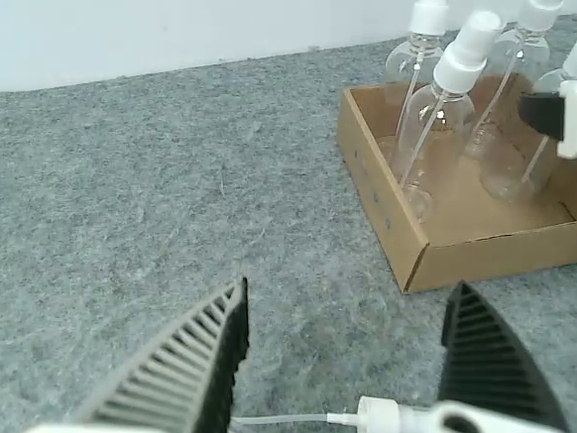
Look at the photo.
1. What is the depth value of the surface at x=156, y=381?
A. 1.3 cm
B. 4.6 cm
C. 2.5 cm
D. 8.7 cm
D
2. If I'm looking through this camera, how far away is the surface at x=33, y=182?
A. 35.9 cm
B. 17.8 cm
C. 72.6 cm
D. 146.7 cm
A
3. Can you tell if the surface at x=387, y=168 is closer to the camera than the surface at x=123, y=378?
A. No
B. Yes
A
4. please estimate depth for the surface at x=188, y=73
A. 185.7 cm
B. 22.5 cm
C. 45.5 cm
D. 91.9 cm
C
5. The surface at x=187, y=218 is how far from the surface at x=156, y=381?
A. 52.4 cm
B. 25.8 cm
B
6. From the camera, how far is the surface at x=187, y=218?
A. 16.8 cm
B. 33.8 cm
B
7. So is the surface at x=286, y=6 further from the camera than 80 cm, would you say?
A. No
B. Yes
A
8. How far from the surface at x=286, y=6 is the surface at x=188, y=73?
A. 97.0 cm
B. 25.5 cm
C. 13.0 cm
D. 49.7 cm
C
